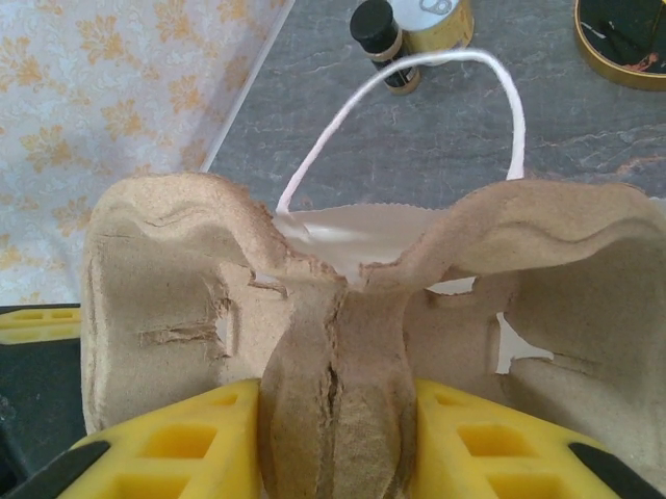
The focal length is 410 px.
Q1. Which has the larger depth value, the spot at <622, 36> or the spot at <69, 353>?
Options: the spot at <69, 353> | the spot at <622, 36>
A1. the spot at <622, 36>

Q2. Report the depth value at the spot at <204, 28>.
Options: 21.7 in | 11.9 in
A2. 21.7 in

Q3. what's the real distance the spot at <247, 312> to the spot at <204, 28>
Options: 13.5 in | 35.0 in | 56.5 in | 21.7 in
A3. 21.7 in

Q4. How far is the spot at <247, 312> from me, looking through this camera?
Options: 5.0 in | 1.5 in | 2.8 in | 9.2 in
A4. 5.0 in

